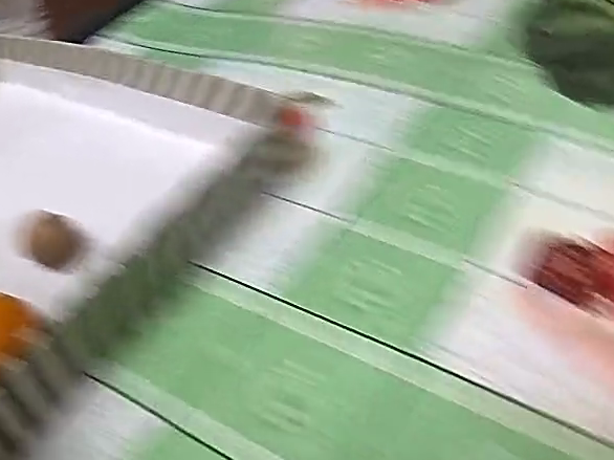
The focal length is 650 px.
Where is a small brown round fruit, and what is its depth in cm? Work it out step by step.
Location: (50, 241)
Opposite edges: (22, 231), (83, 251)
Size in pixels = √((83 - 22)² + (251 - 231)²) = 64 px
Real size ≈ 2.6 cm
Depth = focal length · real size / size in pixels = 650 · 2.6 / 64 = 26.4 cm
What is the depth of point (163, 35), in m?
0.39
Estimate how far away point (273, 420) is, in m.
0.20
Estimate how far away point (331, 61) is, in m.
0.33
